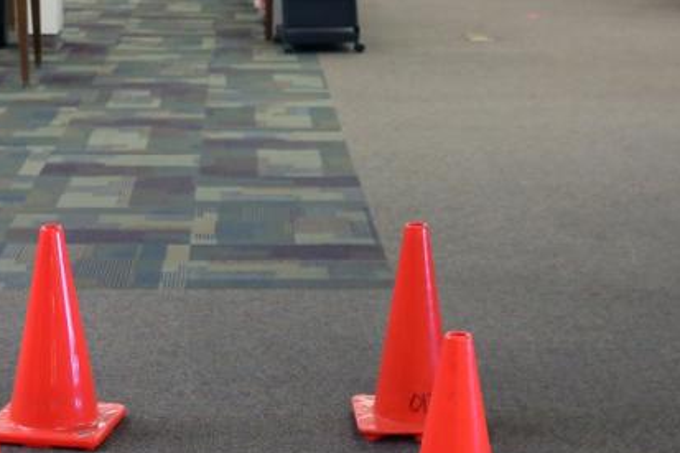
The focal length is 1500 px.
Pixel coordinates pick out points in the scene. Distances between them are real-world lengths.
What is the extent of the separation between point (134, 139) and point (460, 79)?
2396mm

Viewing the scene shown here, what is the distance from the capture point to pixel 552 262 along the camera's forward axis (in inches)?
185

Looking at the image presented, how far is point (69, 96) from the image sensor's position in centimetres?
766

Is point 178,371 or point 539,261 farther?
point 539,261

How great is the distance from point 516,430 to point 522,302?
0.96 m

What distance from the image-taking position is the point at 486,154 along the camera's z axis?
20.8 feet

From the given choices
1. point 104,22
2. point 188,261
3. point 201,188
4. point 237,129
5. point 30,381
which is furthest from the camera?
point 104,22

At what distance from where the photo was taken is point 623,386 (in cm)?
366

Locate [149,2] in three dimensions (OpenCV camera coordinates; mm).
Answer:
(-1570, -1841, 12210)

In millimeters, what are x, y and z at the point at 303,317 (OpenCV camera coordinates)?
(-100, 246, 4117)

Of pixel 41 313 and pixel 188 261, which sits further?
pixel 188 261

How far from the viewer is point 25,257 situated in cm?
466

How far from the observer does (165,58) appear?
907 centimetres

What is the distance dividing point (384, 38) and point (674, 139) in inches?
143

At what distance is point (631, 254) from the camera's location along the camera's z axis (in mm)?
4824

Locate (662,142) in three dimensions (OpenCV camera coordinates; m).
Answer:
(1.40, -0.37, 6.64)

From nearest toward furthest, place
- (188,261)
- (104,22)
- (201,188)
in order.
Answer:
1. (188,261)
2. (201,188)
3. (104,22)

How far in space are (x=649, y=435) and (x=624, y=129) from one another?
374 cm

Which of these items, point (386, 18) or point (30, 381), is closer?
point (30, 381)

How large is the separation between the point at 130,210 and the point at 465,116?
2394mm

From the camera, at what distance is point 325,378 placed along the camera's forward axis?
365cm

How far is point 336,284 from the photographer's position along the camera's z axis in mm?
4432

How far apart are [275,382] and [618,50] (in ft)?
21.0
